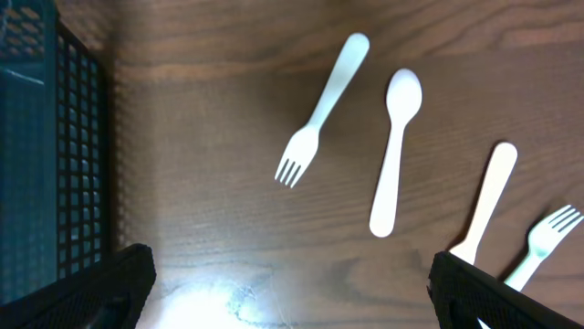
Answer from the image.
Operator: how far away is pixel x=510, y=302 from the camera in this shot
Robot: ~6 cm
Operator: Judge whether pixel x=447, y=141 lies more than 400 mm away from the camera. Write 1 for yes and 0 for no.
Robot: 0
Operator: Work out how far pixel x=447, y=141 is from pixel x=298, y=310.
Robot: ~21 cm
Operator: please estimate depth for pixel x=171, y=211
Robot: ~27 cm
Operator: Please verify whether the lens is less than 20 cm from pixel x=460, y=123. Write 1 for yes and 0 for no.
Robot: 0
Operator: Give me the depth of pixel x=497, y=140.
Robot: ~28 cm
